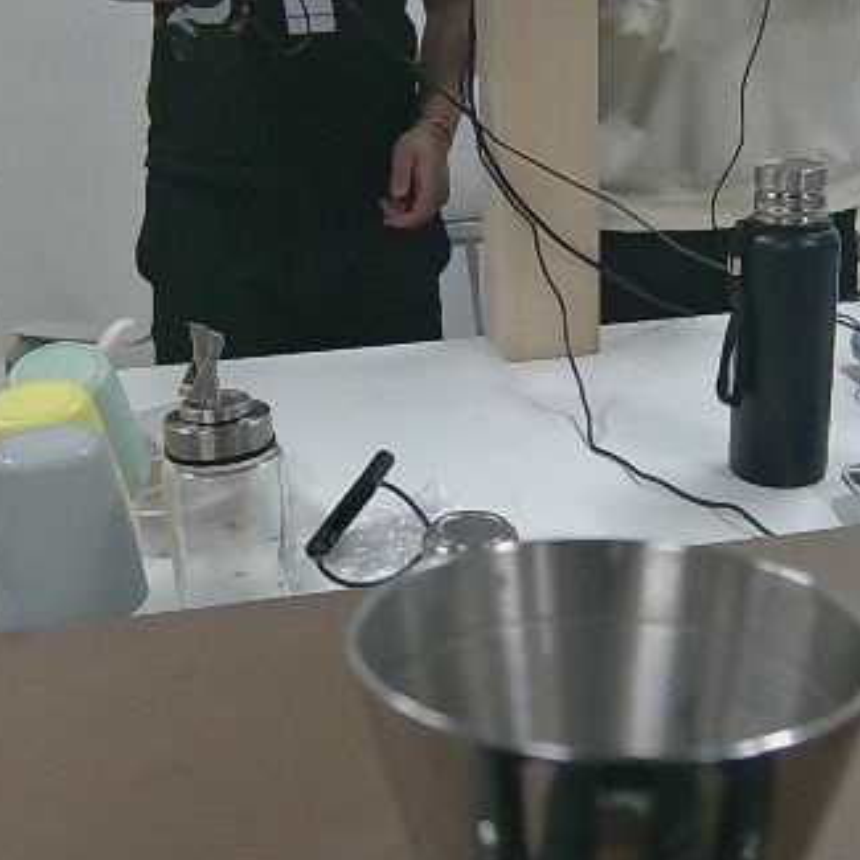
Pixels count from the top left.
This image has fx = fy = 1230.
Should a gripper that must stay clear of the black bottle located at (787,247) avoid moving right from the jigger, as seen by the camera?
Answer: yes
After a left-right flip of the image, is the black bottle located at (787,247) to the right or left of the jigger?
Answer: left
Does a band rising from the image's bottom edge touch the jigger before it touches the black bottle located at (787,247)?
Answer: yes
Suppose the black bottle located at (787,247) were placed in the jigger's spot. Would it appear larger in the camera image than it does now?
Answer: yes
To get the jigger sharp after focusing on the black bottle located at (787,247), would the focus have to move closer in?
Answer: yes
